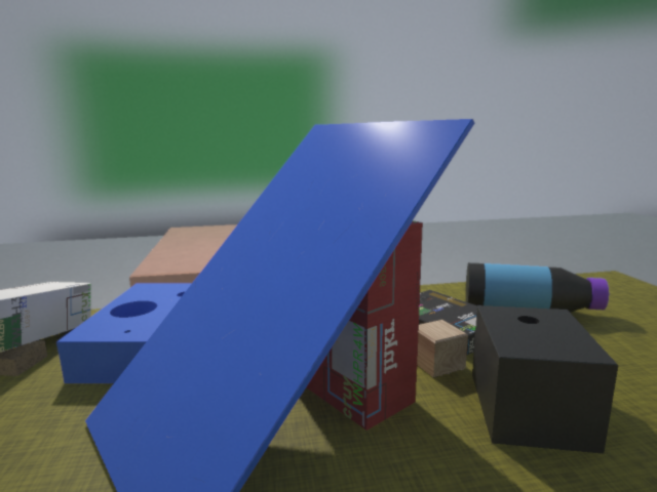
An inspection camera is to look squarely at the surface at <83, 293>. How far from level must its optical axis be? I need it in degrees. 0°
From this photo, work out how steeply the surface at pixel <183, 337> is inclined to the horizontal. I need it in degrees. 44°
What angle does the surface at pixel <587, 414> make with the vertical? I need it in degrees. 0°
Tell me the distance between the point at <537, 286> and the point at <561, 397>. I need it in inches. 7 in
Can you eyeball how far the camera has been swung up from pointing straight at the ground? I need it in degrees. 76°
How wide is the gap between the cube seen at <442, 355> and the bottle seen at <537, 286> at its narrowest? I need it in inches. 3 in
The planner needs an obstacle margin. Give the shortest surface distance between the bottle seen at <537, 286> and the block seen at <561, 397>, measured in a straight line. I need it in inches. 4 in
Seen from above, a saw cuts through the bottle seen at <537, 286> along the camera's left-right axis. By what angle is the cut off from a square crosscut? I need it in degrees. 76°
